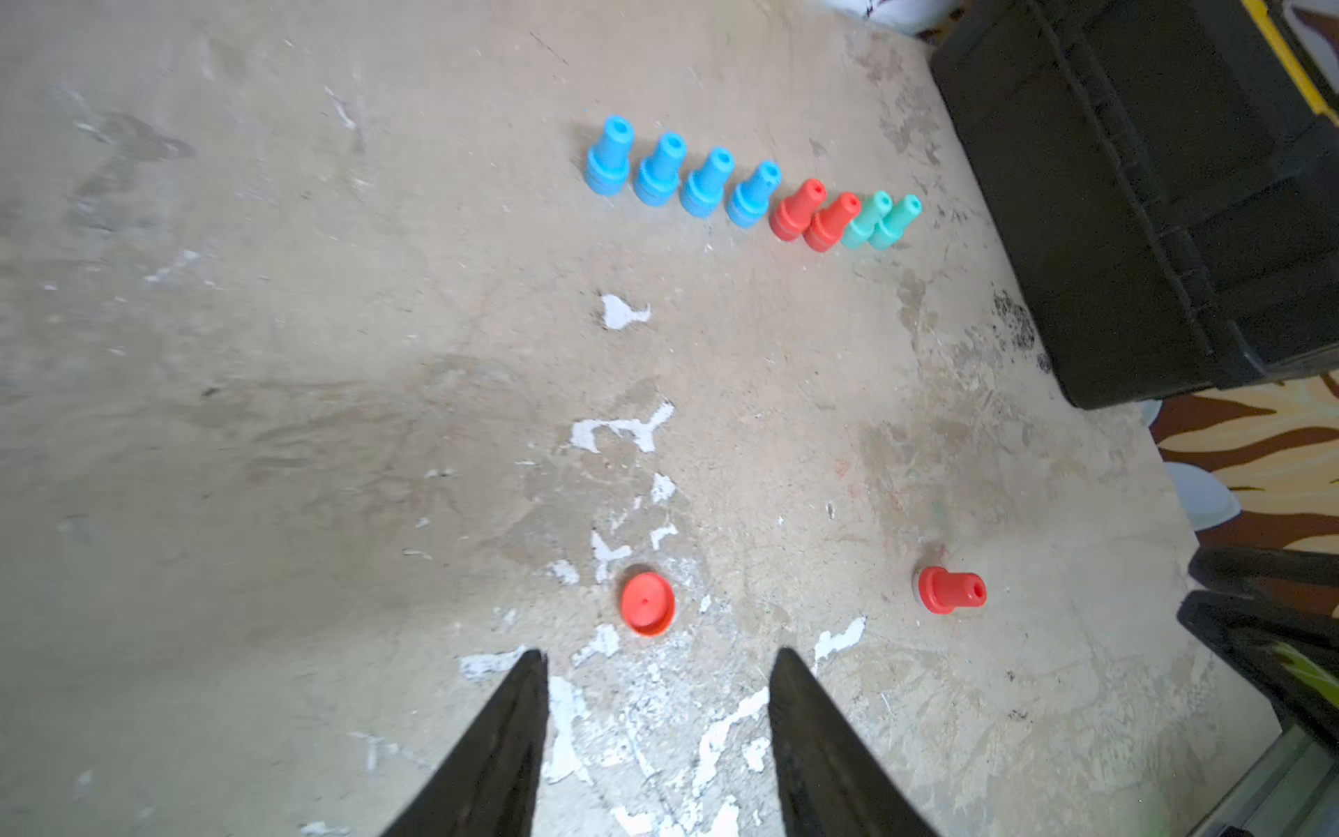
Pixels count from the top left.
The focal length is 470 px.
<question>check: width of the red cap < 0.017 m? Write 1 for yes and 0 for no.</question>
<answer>0</answer>
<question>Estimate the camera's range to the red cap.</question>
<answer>0.228 m</answer>
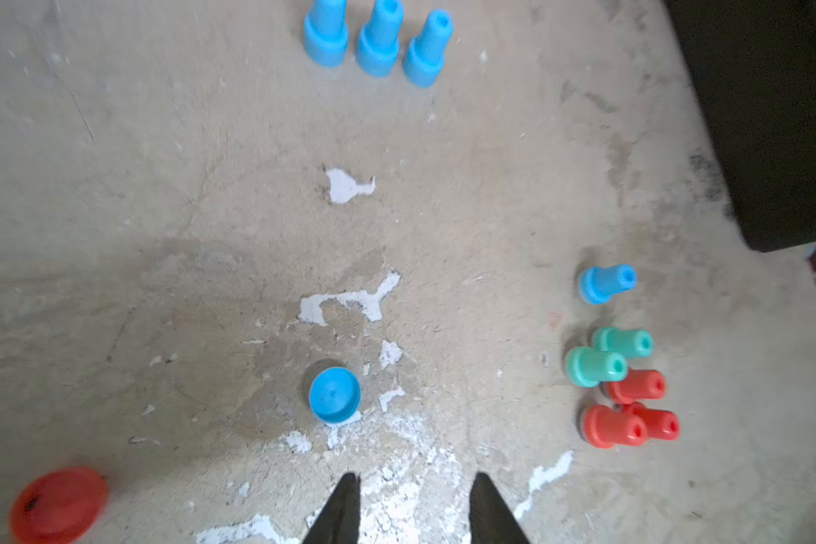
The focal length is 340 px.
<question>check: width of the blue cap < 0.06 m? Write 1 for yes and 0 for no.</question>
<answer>1</answer>
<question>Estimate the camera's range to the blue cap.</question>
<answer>0.179 m</answer>
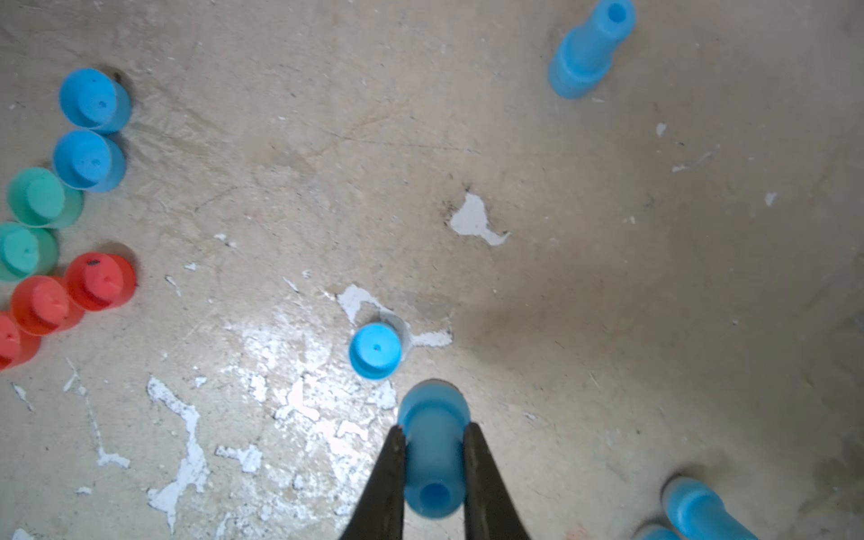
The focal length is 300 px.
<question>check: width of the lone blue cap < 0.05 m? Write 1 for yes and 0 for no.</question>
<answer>1</answer>
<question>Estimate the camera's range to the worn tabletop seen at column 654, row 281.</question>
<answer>0.164 m</answer>
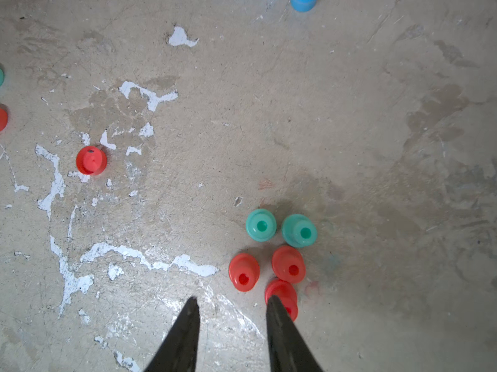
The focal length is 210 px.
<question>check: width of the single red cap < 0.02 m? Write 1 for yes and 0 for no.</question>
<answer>0</answer>
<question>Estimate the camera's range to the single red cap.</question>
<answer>0.209 m</answer>
